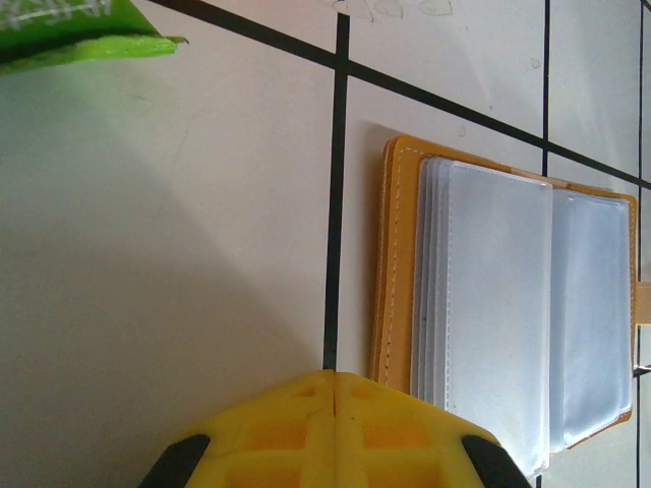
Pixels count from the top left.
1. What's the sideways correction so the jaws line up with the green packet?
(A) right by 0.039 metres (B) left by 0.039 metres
B
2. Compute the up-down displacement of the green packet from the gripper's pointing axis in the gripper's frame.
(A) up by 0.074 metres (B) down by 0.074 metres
A
